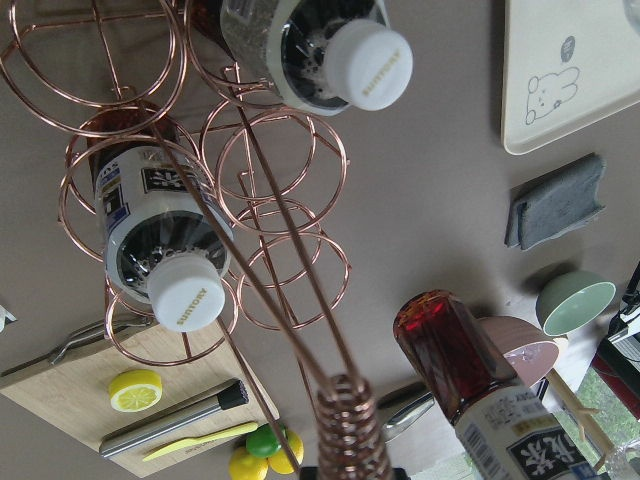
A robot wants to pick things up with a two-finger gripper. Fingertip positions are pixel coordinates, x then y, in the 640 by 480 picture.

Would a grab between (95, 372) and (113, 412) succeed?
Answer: No

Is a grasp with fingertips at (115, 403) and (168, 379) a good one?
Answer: Yes

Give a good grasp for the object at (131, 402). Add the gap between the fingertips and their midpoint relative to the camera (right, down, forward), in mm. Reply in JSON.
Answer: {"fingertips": [[100, 392], [170, 380]], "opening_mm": 80, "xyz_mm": [-225, 175, 567]}

